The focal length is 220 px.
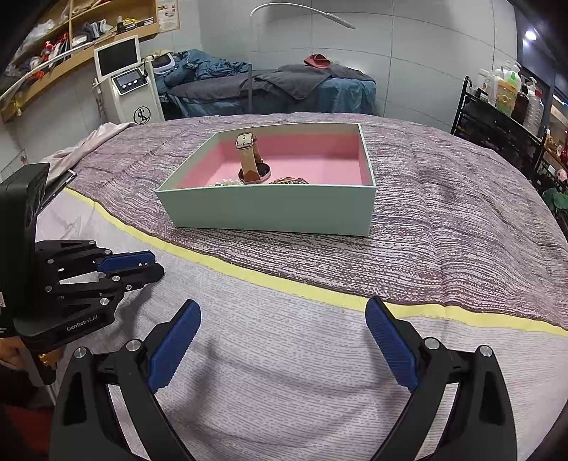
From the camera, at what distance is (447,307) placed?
0.367 ft

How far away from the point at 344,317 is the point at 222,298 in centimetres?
8.6

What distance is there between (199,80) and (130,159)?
5.165 ft

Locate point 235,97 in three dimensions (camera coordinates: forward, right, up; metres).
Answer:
(0.920, -0.247, 0.719)

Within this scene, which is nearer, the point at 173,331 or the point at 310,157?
the point at 173,331

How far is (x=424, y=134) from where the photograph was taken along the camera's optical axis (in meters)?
0.311

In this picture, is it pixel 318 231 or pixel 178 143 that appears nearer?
pixel 318 231

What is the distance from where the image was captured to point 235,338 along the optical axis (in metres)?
0.128

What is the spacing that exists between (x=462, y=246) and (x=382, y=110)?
1.326 meters

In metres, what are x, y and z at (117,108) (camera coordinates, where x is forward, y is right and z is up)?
(0.889, -1.055, 0.830)

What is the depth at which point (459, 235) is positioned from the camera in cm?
15.4

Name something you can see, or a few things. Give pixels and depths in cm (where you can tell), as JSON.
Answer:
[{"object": "white machine", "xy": [124, 78]}, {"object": "tan-strap watch", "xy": [250, 159], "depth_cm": 22.5}]

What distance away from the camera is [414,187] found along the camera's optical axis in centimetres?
20.7

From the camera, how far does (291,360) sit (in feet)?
0.373

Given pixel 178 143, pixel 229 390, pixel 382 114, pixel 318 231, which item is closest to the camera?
pixel 229 390

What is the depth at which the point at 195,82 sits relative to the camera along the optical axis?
1293mm

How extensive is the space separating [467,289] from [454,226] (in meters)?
0.075

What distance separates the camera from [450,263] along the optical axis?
137 millimetres
